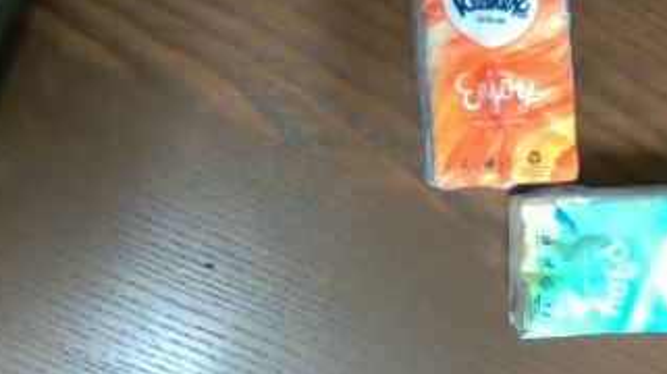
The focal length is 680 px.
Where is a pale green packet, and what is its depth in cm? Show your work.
Location: (614, 248)
Edges: (615, 190), (615, 333)
Size in the image = 333 − 190 = 143 px
Real size ≈ 5.1 cm
Depth = focal length × real size ÷ size in the image = 680 × 5.1 ÷ 143 = 24.3 cm
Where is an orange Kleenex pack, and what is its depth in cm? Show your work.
Location: (489, 9)
Edges: (419, 79), (571, 70)
Size in the image = √((571 − 419)² + (79 − 70)²) = 152 px
Real size ≈ 5.3 cm
Depth = focal length × real size ÷ size in the image = 680 × 5.3 ÷ 152 = 23.7 cm
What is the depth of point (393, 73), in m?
0.256
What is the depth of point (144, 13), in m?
0.247
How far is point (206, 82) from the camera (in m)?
0.251
